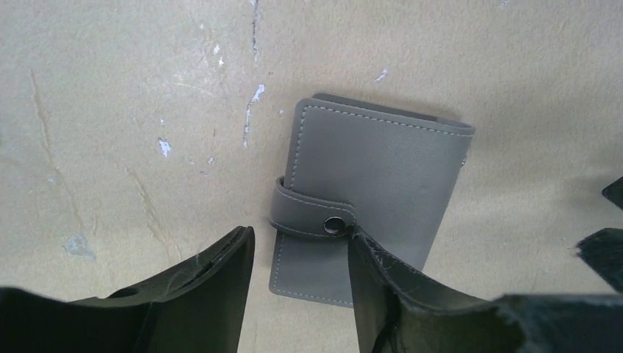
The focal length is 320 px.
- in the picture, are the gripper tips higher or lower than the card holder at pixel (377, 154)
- Lower
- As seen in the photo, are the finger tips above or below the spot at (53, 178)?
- Below
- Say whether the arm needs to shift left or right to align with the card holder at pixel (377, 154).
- Right
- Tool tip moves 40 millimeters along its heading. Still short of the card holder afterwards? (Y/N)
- N
